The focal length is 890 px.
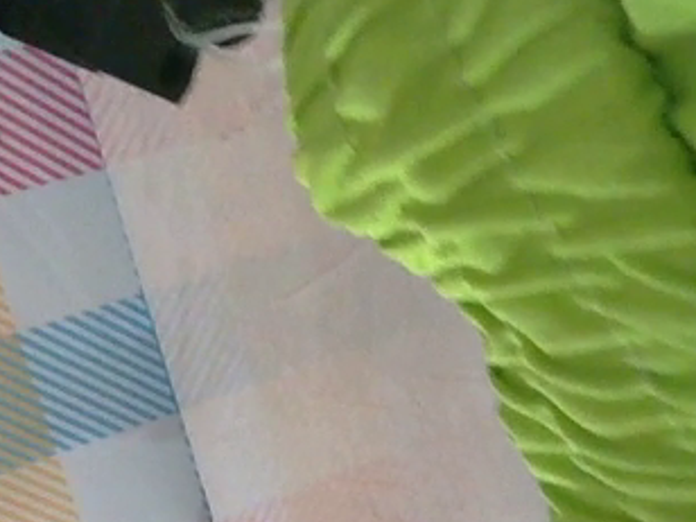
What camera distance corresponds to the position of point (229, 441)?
16.28 inches

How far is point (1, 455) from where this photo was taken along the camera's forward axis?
55.4 cm

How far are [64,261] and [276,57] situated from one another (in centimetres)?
38.9

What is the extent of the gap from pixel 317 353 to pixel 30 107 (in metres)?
0.378

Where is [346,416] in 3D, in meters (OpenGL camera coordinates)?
(-0.001, -0.045, -0.256)

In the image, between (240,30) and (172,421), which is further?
(172,421)

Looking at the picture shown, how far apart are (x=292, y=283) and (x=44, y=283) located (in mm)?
352

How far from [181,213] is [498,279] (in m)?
0.283

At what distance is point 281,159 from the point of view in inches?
9.55

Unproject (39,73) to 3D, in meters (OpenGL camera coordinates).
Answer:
(-0.198, 0.121, -0.564)

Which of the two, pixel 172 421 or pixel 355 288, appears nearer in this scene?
pixel 355 288

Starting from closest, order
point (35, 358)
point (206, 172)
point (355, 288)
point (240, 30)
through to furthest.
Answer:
point (240, 30), point (355, 288), point (206, 172), point (35, 358)

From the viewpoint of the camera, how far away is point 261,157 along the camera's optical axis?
0.258 m

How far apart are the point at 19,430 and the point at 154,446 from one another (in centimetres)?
9.3

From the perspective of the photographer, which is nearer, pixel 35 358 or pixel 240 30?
pixel 240 30

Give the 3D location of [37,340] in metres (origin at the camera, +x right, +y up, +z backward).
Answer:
(-0.204, -0.051, -0.564)

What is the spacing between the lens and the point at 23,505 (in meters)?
0.560

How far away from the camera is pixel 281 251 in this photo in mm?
265

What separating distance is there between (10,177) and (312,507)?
0.348 meters

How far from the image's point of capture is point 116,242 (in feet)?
1.920

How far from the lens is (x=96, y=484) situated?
1.905 feet

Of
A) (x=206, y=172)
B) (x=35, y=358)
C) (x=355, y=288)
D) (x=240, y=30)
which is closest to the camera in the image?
(x=240, y=30)

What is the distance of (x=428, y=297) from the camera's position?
7.44 inches
